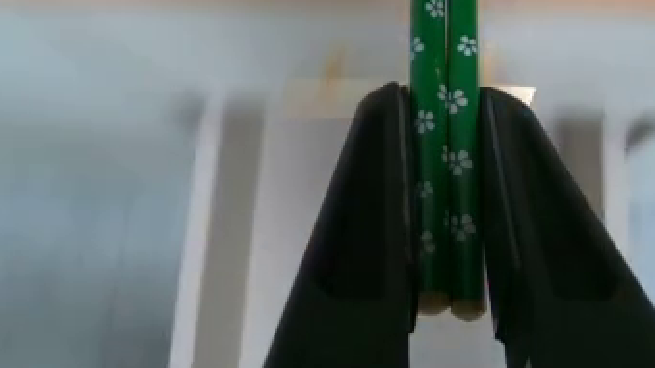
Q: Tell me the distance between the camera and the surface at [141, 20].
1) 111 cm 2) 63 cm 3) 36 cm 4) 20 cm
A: 3) 36 cm
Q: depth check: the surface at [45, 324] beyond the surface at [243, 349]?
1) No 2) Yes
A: 2) Yes
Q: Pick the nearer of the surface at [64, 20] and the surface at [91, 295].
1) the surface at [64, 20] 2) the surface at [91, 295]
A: 1) the surface at [64, 20]
